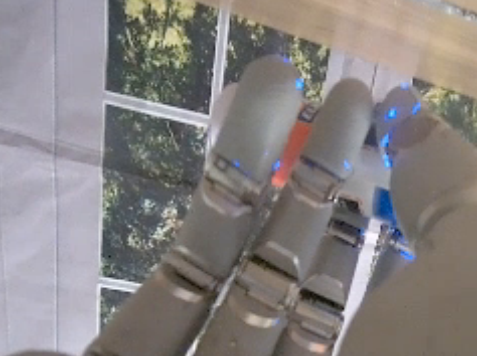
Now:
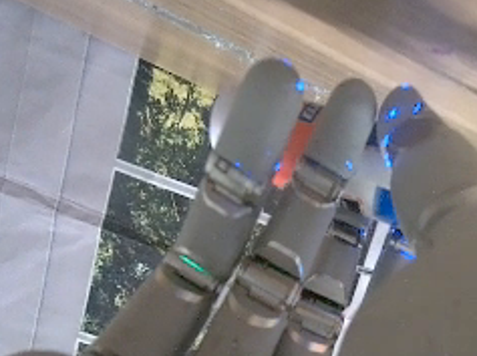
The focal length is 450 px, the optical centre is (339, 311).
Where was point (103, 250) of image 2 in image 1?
[108, 190]
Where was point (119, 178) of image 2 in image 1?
[111, 111]
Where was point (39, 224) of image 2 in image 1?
[40, 171]
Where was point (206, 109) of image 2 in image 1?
[188, 22]
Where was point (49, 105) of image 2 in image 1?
[26, 41]
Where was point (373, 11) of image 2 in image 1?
out of view
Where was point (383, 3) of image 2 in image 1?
out of view
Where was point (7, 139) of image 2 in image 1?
out of view
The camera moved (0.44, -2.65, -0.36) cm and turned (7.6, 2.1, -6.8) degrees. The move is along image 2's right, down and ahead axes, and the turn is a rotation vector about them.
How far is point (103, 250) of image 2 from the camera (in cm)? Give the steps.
Match in image 1: (108, 190)
Lens distortion: small, but non-square pixels can throw off triangulation
Estimated depth ≈ 54.6 cm
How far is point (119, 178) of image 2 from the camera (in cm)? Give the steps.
Match in image 1: (111, 111)
Lens distortion: small, but non-square pixels can throw off triangulation
Estimated depth ≈ 53.0 cm
